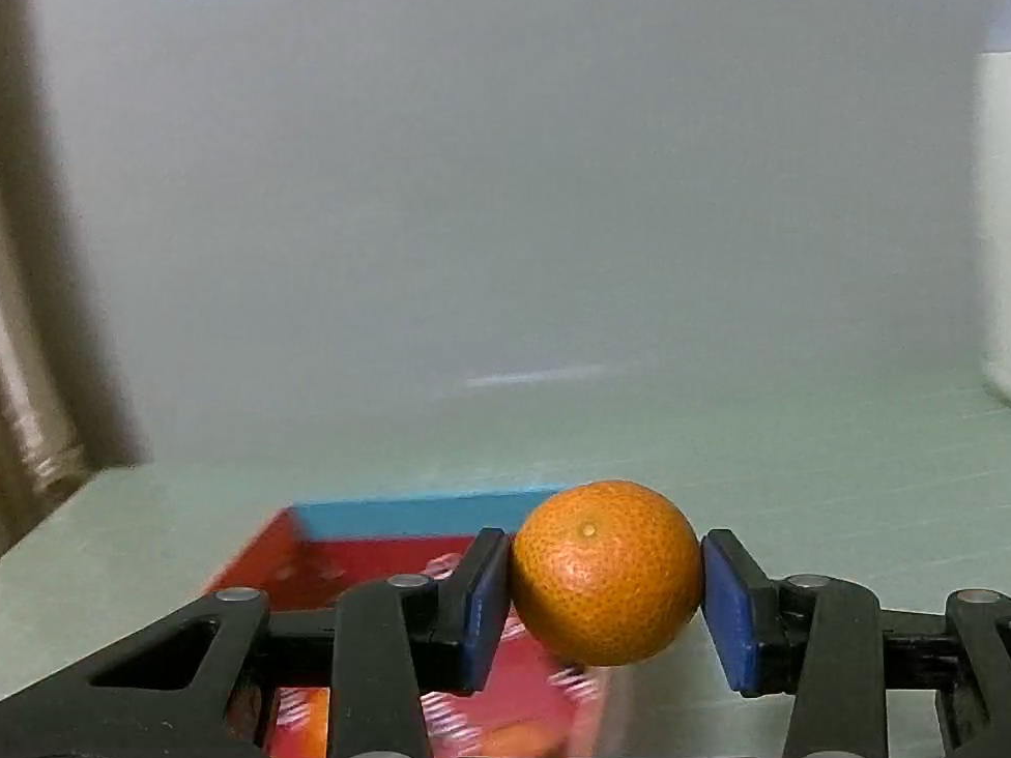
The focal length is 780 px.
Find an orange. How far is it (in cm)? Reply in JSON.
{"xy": [605, 559], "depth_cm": 13.2}
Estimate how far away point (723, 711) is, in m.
0.258
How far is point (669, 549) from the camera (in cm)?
13.6
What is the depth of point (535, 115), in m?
0.508
